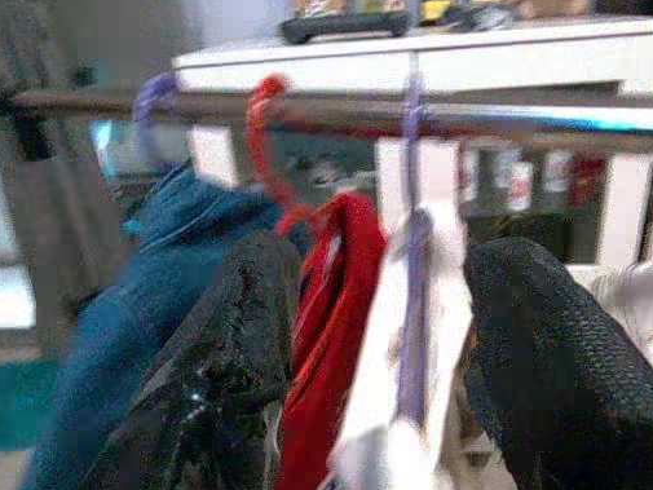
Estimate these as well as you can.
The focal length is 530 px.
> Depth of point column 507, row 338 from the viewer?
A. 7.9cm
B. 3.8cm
A
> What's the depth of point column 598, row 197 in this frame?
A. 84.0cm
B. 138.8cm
A
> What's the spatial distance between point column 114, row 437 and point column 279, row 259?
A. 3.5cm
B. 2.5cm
A
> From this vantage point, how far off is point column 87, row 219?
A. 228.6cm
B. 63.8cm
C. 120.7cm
C
